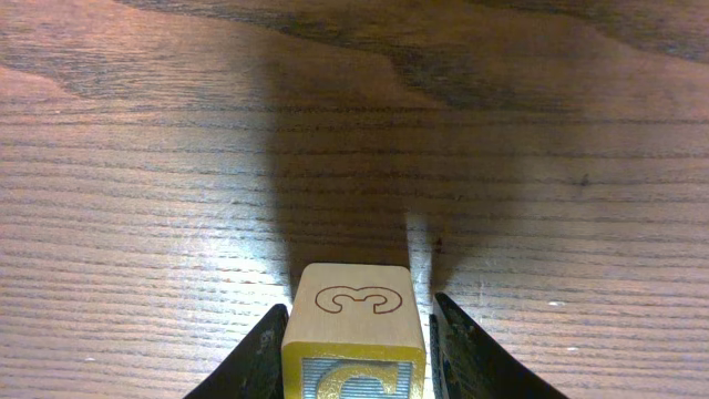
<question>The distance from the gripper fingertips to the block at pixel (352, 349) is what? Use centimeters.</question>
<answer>2.2 cm</answer>
